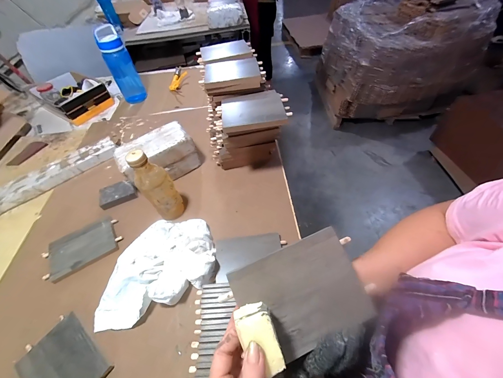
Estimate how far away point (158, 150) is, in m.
0.607
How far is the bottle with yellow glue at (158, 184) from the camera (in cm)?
53.5
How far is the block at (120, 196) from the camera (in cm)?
65.2
